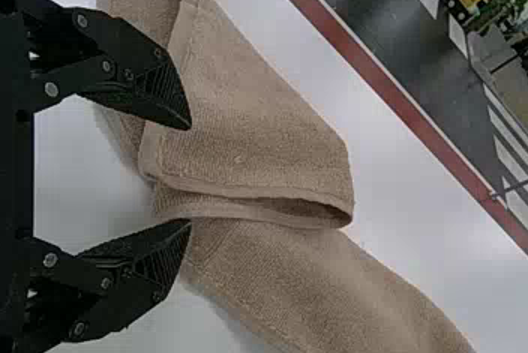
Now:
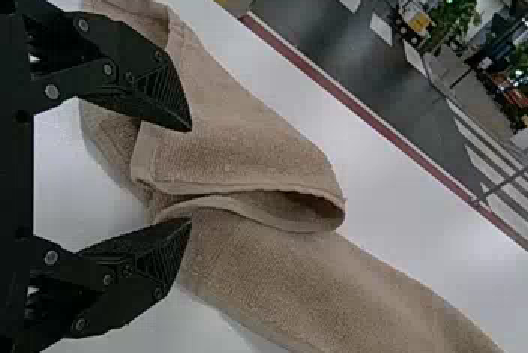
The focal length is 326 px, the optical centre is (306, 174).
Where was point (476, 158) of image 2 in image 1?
[503, 151]
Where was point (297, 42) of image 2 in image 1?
[335, 5]
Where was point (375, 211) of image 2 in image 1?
[385, 209]
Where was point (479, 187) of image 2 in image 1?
[500, 181]
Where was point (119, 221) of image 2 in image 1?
[122, 202]
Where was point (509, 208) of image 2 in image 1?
[527, 207]
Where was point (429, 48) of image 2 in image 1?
[476, 27]
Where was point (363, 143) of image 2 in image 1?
[385, 134]
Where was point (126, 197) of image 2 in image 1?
[132, 176]
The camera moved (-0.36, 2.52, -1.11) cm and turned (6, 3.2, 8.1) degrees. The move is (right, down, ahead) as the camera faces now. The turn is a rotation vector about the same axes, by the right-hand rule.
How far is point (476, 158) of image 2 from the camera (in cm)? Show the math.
In image 1: (503, 151)
Lens distortion: small
Without the rotation = (503, 151) rotated by (-6, -3.2, -8.1) degrees = (475, 160)
Shift in y = 160 - 158 = 2 px, too small to triangulate
Depth: about 442.3 cm
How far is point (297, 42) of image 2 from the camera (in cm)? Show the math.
In image 1: (335, 5)
Lens distortion: small
Without the rotation = (335, 5) rotated by (-6, -3.2, -8.1) degrees = (295, 45)
Shift in y = 45 - 42 = 3 px, too small to triangulate
Depth: about 315.3 cm
